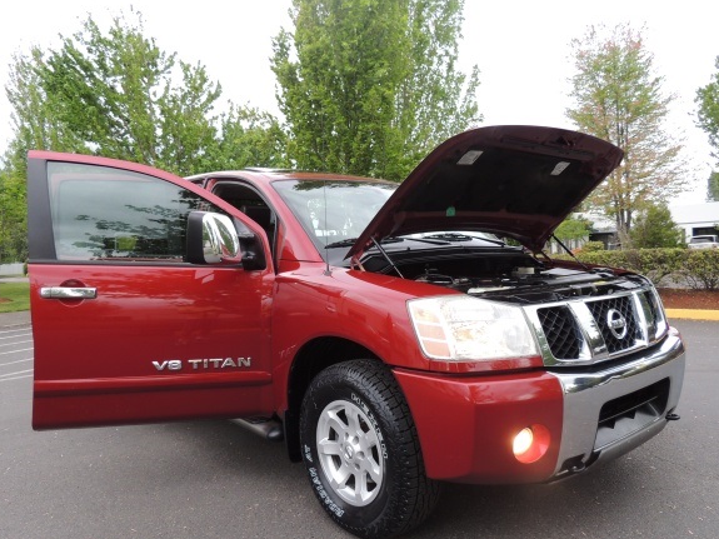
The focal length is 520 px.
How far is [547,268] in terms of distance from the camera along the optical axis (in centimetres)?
336

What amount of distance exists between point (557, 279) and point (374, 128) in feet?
21.6

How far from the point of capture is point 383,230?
106 inches

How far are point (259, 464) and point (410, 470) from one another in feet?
4.76

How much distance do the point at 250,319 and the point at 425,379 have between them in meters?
1.15

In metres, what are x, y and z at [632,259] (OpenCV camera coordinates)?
(5.54, -0.20, 10.59)

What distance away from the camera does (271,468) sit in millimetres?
3144

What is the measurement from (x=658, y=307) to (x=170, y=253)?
8.76 ft

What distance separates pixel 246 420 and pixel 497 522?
4.85ft

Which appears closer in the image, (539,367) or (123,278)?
(539,367)

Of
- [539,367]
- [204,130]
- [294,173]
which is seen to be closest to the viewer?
[539,367]

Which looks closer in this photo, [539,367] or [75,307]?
[539,367]

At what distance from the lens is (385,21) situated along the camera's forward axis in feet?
28.0

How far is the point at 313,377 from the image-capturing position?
9.02 feet

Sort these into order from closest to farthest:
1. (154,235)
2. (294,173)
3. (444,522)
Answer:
(444,522), (154,235), (294,173)

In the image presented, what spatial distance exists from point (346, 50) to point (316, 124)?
1.27 m

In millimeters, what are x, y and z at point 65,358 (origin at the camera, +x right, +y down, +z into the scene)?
(-1459, 441, 2585)

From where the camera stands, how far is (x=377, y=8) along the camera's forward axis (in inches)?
338

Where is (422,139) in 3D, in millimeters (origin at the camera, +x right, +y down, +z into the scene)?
(1467, -3048, 12251)

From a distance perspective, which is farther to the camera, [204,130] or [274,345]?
[204,130]

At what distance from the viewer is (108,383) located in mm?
2642

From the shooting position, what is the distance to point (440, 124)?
14.1m

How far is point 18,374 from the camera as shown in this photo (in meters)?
6.69
